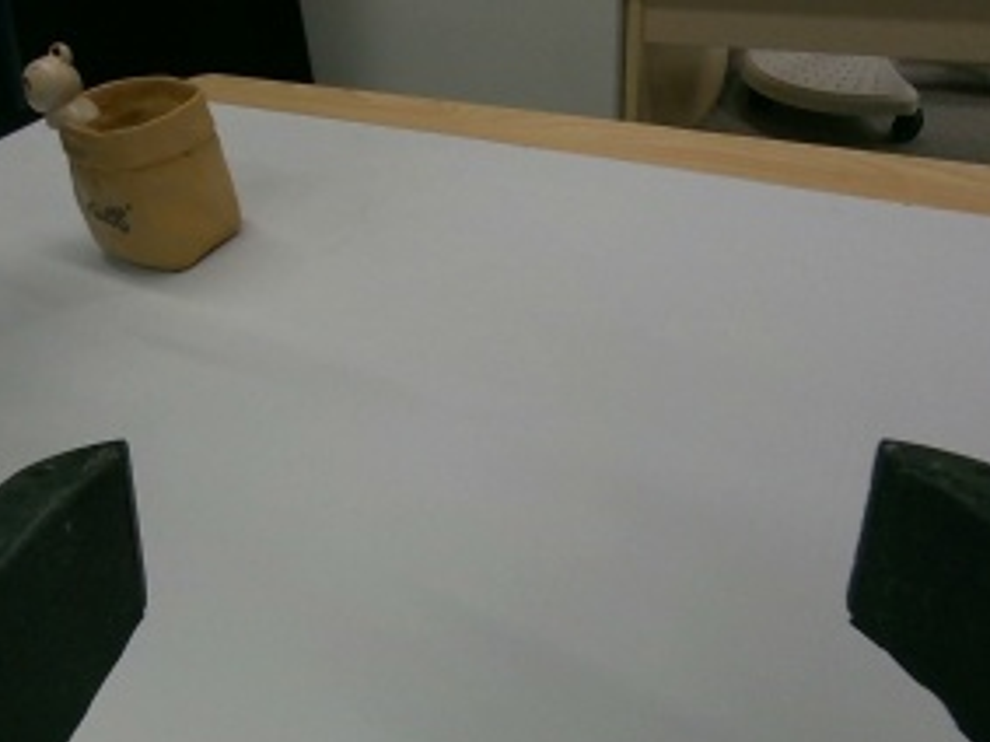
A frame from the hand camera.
<question>Quick one: is the pot @ column 152, row 173 under 4 cm wide?</question>
<answer>no</answer>
<question>Work out how far the pot @ column 152, row 173 is from the camera's viewpoint. Give it in centimeters.</question>
<answer>about 36.2 cm</answer>
